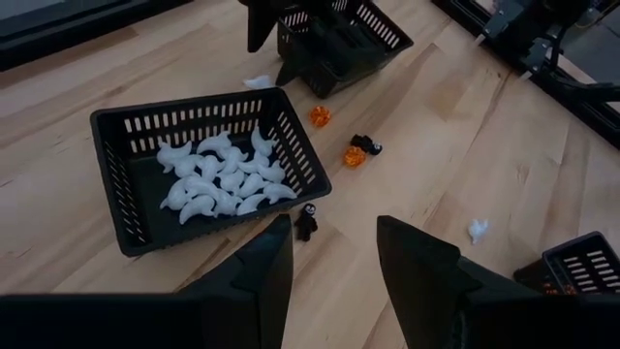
Operator: What vertical jog, in the gripper frame, puts the fingertips in line with the orange pumpkin bead near (x=320, y=112) (cm)?
Robot: Up: 0.2 cm
Operator: Is the small white curved ghost trinket near (x=199, y=206) left or right of the robot hand?
1) left
2) right
Robot: 1) left
Operator: What's the horizontal offset of the orange pumpkin bead near (x=320, y=112) from the tool tip in this view (cm)?
Robot: Left: 0.2 cm
Operator: By how much should the gripper move forward to bring its tips level with the small white curved ghost trinket near (x=199, y=206)?
1) 13.8 cm
2) 7.7 cm
Robot: 1) 13.8 cm
Operator: Report the distance the orange pumpkin bead near (x=320, y=112) lies ahead of the fingertips along the gripper's heading.
1) 14.0 cm
2) 26.5 cm
Robot: 2) 26.5 cm
